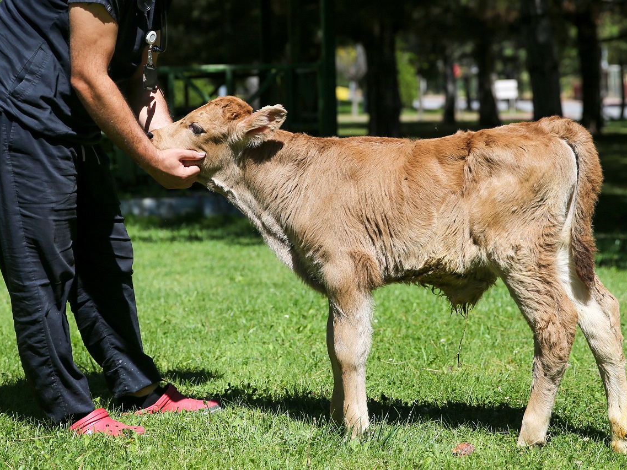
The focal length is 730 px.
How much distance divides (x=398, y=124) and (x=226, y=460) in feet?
65.1

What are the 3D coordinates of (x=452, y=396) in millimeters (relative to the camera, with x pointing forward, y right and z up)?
(4610, 879, -1023)

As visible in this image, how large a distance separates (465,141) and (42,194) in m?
2.22

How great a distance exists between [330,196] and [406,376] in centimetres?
164

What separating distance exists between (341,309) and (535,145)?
1.31 m

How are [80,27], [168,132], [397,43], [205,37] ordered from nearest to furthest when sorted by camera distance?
1. [80,27]
2. [168,132]
3. [205,37]
4. [397,43]

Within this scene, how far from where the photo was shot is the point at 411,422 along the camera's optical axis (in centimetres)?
417

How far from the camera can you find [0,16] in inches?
143

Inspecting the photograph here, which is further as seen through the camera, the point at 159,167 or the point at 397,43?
the point at 397,43

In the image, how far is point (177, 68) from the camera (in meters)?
12.3

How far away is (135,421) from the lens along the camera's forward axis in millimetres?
4186

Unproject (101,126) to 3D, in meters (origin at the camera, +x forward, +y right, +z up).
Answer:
(3.63, -1.07, 0.55)

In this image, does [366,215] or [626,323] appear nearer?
[366,215]

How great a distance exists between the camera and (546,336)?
12.2ft

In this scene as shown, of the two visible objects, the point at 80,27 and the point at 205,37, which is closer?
the point at 80,27

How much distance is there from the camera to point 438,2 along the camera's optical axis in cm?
2093

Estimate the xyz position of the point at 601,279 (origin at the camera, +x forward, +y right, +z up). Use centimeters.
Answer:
(751, 295, -46)

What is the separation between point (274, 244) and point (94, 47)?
143 centimetres

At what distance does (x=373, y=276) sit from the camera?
3830 millimetres

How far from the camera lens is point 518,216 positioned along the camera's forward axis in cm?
369

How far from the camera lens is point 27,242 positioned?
12.1 feet

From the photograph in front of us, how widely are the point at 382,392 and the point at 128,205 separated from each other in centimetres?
847

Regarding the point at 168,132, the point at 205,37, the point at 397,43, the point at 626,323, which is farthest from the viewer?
the point at 397,43
